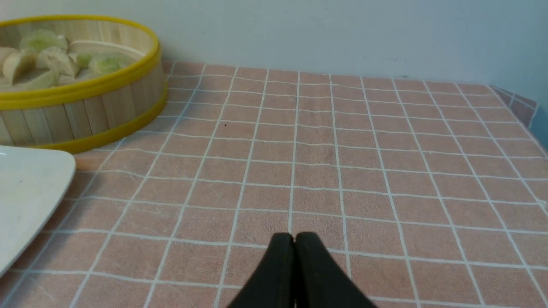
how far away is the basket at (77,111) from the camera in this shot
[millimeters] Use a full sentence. From where the picture was taken, the basket at (77,111) is about 389 millimeters away.
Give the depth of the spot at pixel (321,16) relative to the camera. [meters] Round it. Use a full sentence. The distance from the camera to the spot at pixel (321,16) is 0.57 meters.
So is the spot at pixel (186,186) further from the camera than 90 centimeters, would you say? nope
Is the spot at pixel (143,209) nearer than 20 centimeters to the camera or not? nope
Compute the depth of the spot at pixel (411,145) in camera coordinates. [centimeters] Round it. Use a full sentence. Looking through the camera, the spot at pixel (411,145) is about 45 centimeters away.
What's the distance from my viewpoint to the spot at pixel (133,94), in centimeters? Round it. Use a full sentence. In this image, the depth of the spot at pixel (133,94) is roughly 43 centimeters.
